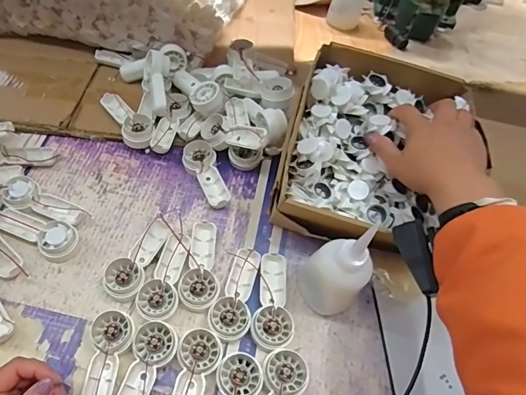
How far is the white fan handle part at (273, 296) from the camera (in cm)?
44.8
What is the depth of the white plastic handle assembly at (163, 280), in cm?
45.4
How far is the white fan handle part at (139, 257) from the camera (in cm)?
47.3
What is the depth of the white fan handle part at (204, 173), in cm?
54.1
